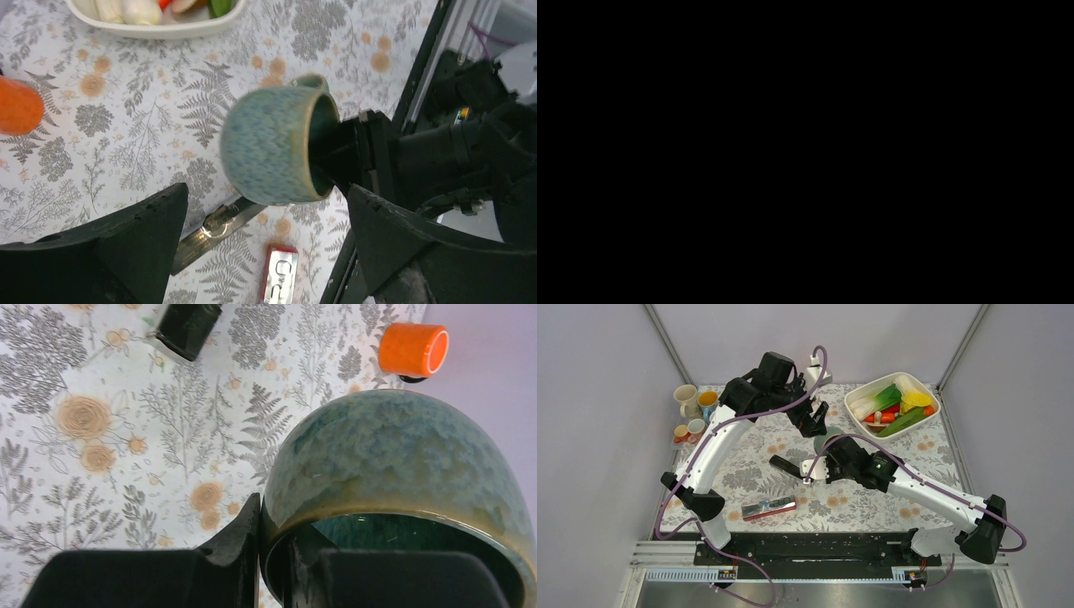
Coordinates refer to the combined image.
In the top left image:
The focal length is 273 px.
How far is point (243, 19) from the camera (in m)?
0.508
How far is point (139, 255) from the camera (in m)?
0.095
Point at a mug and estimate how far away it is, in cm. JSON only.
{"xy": [272, 152], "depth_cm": 20.3}
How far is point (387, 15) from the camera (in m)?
0.541
